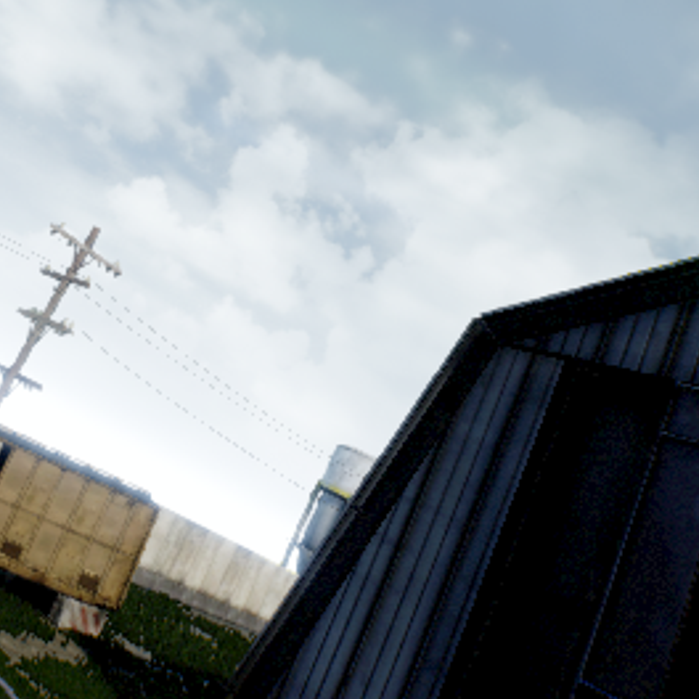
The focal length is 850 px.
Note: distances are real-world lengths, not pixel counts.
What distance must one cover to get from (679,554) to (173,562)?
3217 cm

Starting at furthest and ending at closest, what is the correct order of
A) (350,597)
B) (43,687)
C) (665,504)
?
1. (43,687)
2. (350,597)
3. (665,504)

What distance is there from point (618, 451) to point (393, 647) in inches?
228

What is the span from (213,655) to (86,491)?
12358 millimetres

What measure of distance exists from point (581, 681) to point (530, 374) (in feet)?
19.0

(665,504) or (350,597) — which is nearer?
(665,504)

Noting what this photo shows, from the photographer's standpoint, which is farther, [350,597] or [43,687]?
[43,687]

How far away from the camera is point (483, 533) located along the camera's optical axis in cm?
1806

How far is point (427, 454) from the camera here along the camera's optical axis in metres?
19.4

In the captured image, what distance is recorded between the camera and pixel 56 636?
25.4 metres

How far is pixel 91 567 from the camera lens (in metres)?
27.1

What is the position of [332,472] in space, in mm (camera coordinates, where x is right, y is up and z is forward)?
(-1811, -8437, 64387)

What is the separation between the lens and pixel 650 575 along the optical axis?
16029 millimetres

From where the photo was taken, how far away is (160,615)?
38065 millimetres

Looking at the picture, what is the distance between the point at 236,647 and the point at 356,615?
2373cm

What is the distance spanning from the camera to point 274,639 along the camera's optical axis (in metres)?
19.4

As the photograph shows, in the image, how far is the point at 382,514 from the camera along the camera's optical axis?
1928cm

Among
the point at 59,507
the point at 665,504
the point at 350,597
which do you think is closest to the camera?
the point at 665,504

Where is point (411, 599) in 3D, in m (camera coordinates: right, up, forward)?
(1.03, -4.78, 18.29)

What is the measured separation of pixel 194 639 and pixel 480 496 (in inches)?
824

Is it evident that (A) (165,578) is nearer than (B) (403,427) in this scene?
No

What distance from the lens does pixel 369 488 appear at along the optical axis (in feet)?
64.3

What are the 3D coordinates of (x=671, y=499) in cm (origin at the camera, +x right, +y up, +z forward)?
(537, -239, 1634)
